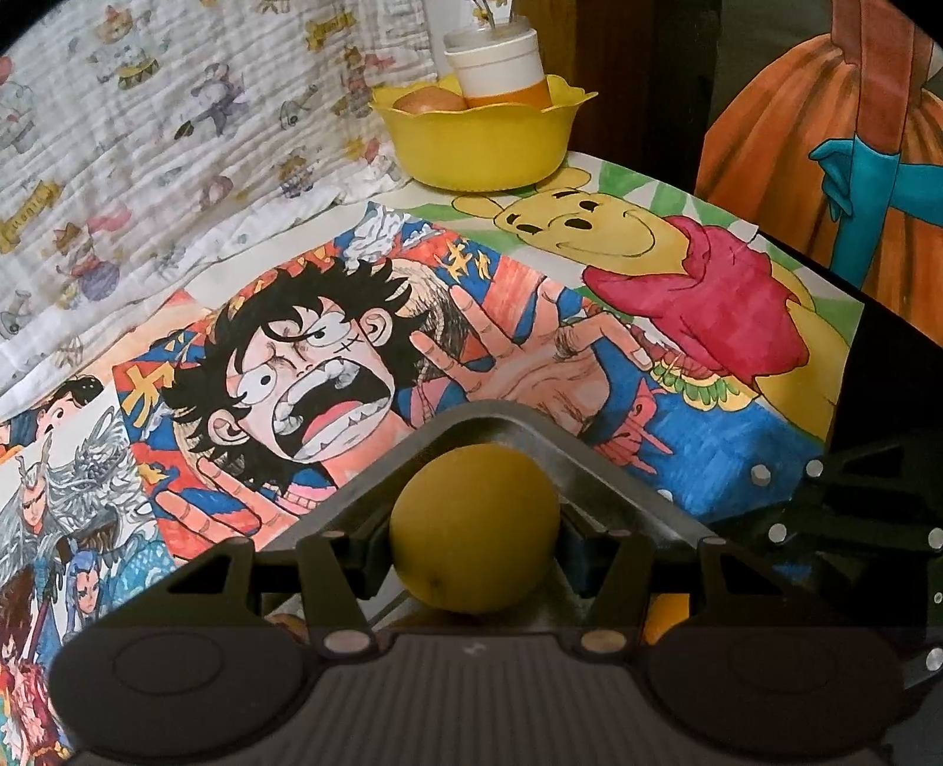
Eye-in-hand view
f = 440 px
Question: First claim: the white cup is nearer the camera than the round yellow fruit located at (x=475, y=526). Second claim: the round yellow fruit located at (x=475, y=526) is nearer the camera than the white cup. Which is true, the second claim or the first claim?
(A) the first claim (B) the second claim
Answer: B

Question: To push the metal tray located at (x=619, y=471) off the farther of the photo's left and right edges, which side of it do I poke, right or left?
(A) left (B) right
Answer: B

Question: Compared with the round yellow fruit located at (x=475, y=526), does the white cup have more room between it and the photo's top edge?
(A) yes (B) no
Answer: B

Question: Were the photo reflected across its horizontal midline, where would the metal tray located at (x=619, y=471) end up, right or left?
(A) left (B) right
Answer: B

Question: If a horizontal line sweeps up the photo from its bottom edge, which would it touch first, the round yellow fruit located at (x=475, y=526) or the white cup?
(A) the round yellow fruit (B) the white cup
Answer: A

